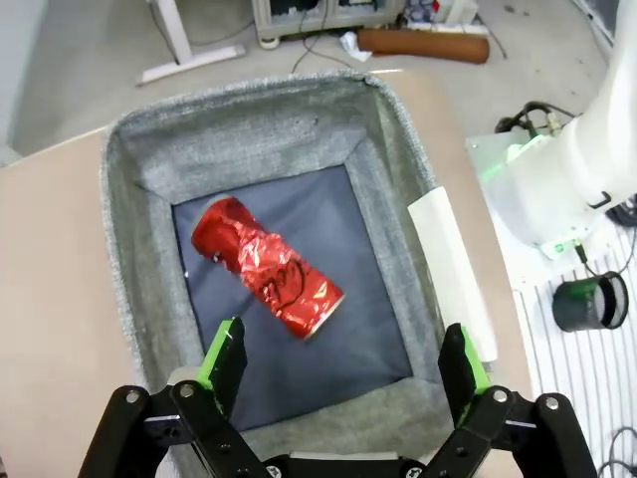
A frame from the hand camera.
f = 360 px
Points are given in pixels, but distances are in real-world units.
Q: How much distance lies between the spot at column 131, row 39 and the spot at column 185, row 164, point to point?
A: 1.633 m
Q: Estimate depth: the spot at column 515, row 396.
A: 0.093 m
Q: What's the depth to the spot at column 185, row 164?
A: 0.293 m
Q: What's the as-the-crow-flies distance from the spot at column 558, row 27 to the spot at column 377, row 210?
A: 2.289 m
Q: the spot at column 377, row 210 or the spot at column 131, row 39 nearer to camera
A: the spot at column 377, row 210
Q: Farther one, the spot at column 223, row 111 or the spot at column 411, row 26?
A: the spot at column 411, row 26
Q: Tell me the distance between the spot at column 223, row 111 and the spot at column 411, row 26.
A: 1.516 m
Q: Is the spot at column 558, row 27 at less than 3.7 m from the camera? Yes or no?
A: yes
